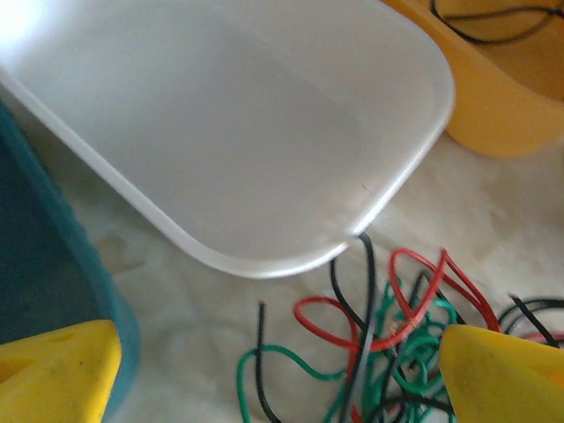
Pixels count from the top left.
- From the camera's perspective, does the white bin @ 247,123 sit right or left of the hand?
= left
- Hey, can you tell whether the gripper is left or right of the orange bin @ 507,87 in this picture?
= left
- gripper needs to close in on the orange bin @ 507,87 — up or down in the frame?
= up
